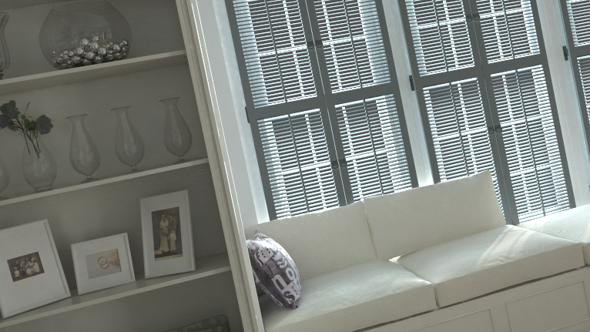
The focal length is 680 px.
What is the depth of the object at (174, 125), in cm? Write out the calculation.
Opposite edges: (173, 97), (179, 161)
Real size: about 25.1 cm
Size in the image = sqrt((179 - 173)^2 + (161 - 97)^2) = 64 px
Distance = focal length * real size / size in the image = 680 * 25.1 / 64 = 266.7 cm
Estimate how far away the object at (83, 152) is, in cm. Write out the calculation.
Opposite edges: (74, 115), (90, 181)
Real size: about 25.5 cm
Size in the image = sqrt((90 - 74)^2 + (181 - 115)^2) = 68 px
Distance = focal length * real size / size in the image = 680 * 25.5 / 68 = 255.0 cm
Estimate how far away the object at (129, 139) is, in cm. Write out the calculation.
Opposite edges: (124, 106), (133, 171)
Real size: about 25.2 cm
Size in the image = sqrt((133 - 124)^2 + (171 - 106)^2) = 66 px
Distance = focal length * real size / size in the image = 680 * 25.2 / 66 = 259.6 cm
